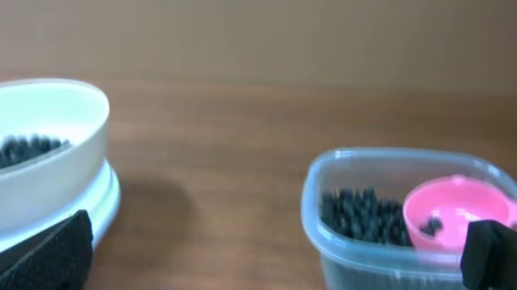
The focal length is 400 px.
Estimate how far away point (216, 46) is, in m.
0.626
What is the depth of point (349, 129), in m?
0.518
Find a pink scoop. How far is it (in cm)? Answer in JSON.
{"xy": [460, 199], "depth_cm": 31.2}
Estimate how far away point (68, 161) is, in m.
0.289
